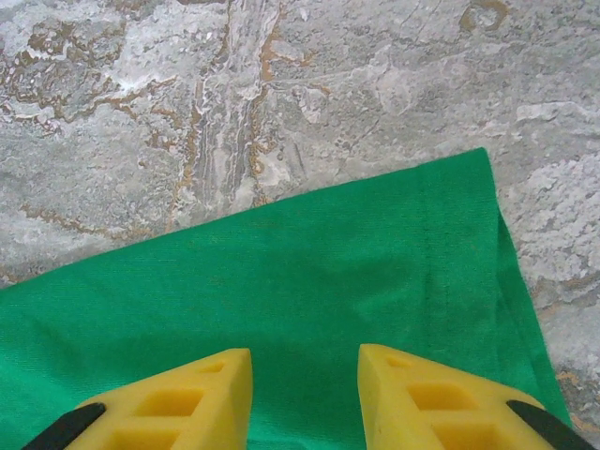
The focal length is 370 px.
**Question:** Work out how far the spot at pixel <381, 281> is from the camera's viewpoint.
A: 5.8 centimetres
B: 12.0 centimetres
C: 1.4 centimetres
D: 2.8 centimetres
**Answer:** B

**Question:** Distance from camera: which is greater, the spot at pixel <51, 274> or the spot at pixel <573, 170>?
A: the spot at pixel <573, 170>
B: the spot at pixel <51, 274>
**Answer:** B

**Question:** Check which of the spot at pixel <360, 56> and the spot at pixel <92, 74> is farther from the camera.
A: the spot at pixel <360, 56>
B: the spot at pixel <92, 74>
**Answer:** B

